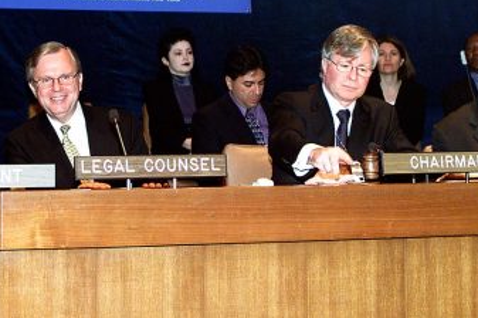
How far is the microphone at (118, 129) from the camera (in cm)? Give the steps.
Edge pixels: (112, 108), (123, 155)
Actual span parallel to the image plane ~ 14.1 cm
Apparent span = sqrt((123 - 112)**2 + (155 - 108)**2) = 48 px
Focal length ~ 1260 px
Depth = focal length * actual span / apparent span = 1260 * 14.1 / 48 = 370.1 cm
